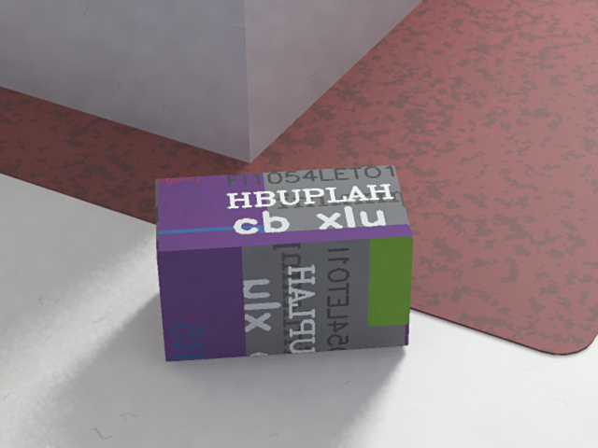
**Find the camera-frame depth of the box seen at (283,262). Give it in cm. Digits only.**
44.2

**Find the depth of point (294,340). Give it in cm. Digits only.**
46.1

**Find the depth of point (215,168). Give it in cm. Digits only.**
55.3

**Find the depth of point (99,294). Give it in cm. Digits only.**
49.2

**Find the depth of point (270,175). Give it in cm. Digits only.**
46.9

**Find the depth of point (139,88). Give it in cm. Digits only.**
56.5

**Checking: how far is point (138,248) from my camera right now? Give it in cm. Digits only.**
51.3

